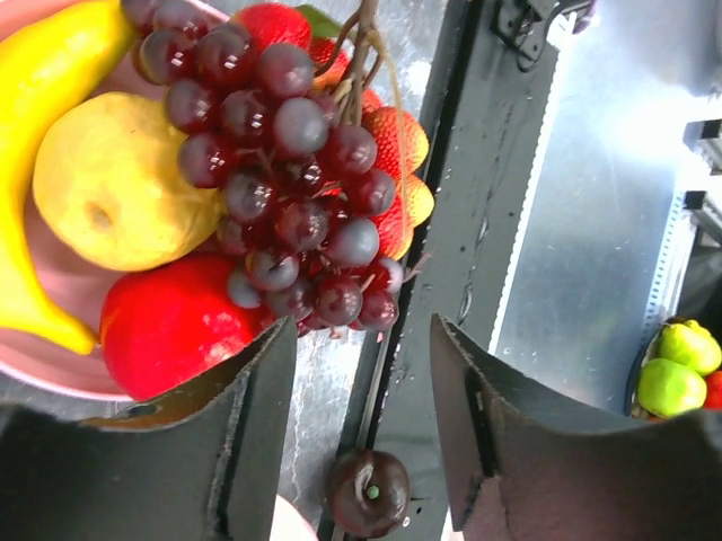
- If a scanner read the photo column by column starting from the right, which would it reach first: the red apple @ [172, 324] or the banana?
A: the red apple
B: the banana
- A
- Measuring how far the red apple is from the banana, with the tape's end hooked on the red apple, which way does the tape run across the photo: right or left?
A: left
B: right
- A
